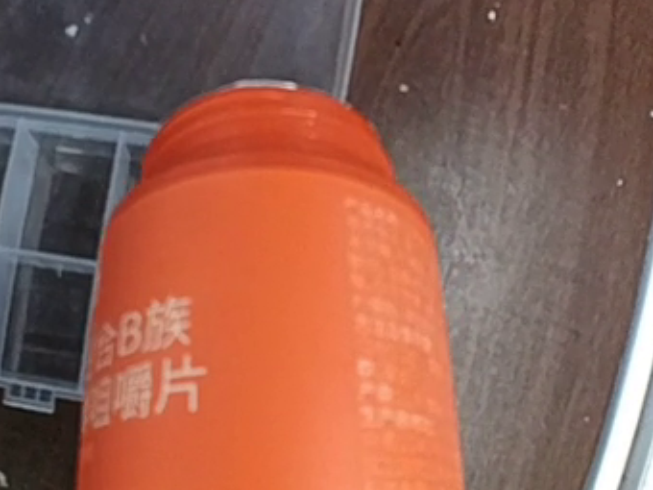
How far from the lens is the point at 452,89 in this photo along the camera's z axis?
0.605ft

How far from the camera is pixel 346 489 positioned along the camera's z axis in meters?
0.060

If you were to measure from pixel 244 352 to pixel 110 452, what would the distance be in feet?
0.062

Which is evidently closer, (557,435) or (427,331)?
(427,331)

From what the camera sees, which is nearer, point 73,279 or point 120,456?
point 120,456

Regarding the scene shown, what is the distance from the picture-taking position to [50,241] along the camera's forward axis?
151 millimetres

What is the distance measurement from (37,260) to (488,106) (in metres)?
0.133

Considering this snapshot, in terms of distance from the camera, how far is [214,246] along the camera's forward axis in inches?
2.85

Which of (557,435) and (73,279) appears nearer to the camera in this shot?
(73,279)

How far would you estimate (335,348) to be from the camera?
6.7cm

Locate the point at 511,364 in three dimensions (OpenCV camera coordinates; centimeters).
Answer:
(5.2, 3.3, 17.4)

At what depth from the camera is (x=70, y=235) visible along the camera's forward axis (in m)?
0.152

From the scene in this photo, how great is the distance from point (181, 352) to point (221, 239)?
1.4cm

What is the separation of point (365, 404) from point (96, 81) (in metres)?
0.132

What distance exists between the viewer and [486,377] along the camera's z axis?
172 millimetres

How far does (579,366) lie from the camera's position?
17.8 centimetres

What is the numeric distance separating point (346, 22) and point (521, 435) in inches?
5.01

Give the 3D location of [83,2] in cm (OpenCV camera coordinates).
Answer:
(-6.8, -6.9, 16.5)

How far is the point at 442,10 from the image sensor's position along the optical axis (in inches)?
7.43

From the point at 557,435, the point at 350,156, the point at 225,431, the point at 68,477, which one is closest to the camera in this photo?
the point at 225,431

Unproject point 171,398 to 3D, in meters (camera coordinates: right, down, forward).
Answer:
(-0.016, 0.016, 0.064)

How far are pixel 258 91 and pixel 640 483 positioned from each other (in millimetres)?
167

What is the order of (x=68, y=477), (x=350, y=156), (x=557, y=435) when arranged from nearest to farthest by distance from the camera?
(x=350, y=156) → (x=68, y=477) → (x=557, y=435)
